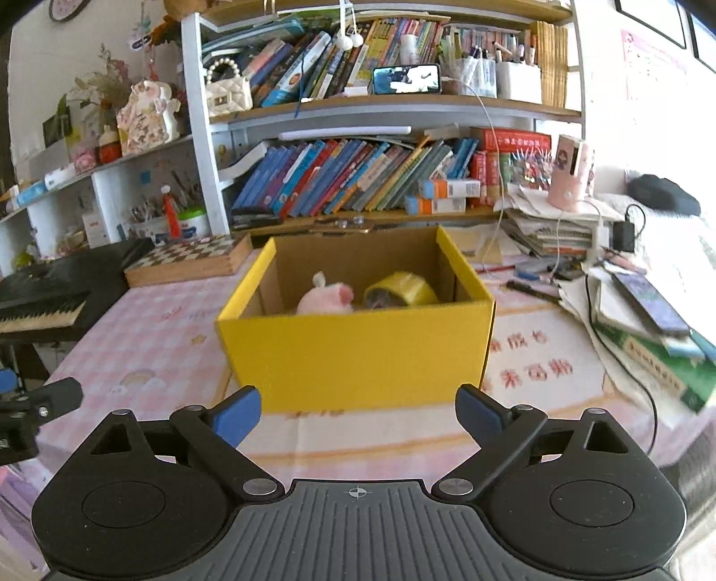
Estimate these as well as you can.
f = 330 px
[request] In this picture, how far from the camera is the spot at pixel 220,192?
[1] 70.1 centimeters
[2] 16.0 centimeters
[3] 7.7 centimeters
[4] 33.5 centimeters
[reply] [1]
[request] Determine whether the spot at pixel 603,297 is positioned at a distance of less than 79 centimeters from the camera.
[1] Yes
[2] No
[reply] [1]
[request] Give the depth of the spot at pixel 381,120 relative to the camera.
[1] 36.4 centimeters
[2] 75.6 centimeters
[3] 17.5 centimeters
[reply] [2]
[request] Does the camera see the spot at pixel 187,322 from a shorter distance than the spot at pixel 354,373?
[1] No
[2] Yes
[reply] [1]
